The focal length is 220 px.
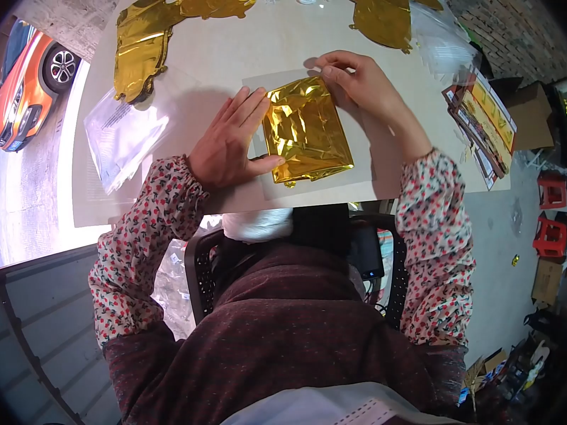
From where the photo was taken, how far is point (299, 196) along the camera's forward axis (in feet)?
0.988

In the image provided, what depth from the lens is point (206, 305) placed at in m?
0.462

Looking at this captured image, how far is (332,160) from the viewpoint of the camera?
0.283 meters

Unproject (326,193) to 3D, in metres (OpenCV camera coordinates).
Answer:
(0.060, -0.027, 0.302)

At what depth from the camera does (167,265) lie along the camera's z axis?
1.160 m

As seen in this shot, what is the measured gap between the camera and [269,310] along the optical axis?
27.0cm

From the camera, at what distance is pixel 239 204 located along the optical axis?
11.74 inches

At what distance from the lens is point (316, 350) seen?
0.726ft

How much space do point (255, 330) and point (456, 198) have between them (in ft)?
1.003

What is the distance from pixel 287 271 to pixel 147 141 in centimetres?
32.7

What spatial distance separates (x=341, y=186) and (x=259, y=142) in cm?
13.1

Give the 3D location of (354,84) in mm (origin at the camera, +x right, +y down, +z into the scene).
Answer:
(88, -158, 226)

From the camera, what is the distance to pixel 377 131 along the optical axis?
0.956 ft

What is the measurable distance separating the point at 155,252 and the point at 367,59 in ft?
1.234

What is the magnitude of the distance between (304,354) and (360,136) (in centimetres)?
30.3

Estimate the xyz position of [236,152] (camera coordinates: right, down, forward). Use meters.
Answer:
(-0.058, -0.074, 0.257)

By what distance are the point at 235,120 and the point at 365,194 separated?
20.8cm

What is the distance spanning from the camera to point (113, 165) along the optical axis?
29.1 centimetres
